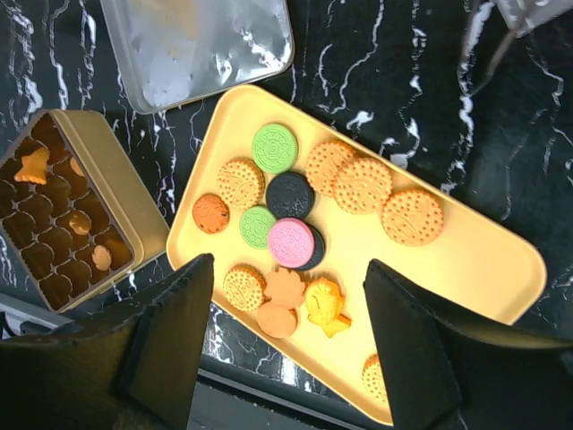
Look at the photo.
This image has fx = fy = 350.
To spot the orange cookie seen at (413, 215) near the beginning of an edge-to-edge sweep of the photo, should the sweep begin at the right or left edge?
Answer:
Right
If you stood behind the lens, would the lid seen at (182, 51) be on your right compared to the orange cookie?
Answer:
No
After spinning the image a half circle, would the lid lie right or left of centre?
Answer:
Right
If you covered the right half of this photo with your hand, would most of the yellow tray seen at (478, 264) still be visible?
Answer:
No
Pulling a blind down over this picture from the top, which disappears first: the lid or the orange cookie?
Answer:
The lid
